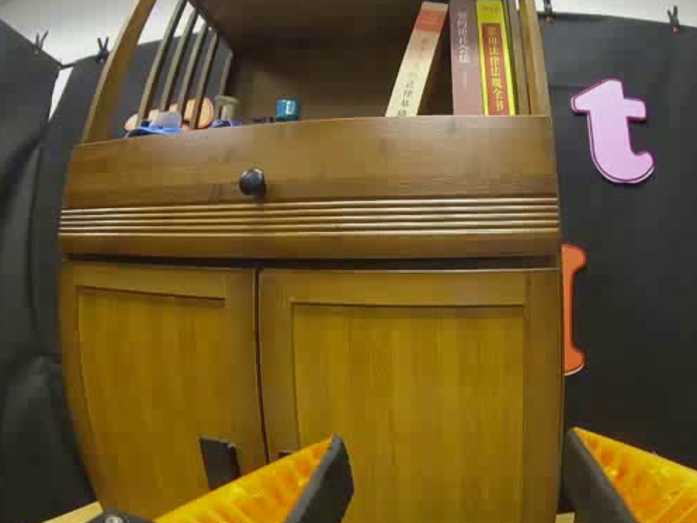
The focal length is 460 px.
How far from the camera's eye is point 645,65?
34.30 inches

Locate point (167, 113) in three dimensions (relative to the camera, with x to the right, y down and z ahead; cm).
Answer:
(-25.5, -21.9, 55.1)

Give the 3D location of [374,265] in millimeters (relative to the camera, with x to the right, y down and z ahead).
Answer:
(21, 3, 371)

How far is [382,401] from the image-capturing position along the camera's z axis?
0.358 m

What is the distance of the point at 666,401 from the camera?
766 millimetres

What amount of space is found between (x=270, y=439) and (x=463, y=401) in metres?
0.178

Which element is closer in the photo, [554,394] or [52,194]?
[554,394]

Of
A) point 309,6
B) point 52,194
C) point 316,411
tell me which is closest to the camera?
point 316,411

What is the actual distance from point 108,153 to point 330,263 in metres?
0.291

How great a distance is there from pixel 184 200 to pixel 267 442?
26.1 centimetres

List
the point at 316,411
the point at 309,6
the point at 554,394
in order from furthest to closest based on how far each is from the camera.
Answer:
the point at 309,6, the point at 316,411, the point at 554,394

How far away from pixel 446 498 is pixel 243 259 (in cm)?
29.8

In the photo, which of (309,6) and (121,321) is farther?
(309,6)

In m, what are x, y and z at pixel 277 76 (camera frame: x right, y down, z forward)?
(-0.168, -0.441, 0.887)

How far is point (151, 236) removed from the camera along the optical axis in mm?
404

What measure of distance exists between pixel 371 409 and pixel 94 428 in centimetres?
32.7

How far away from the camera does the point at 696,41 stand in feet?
2.742

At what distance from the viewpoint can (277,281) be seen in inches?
15.11

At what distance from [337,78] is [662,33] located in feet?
3.054

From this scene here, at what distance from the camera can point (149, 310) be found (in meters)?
0.413

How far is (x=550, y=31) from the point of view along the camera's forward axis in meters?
0.949

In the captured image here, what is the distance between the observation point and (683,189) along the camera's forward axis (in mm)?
810

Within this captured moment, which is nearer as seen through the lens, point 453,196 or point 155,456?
point 453,196
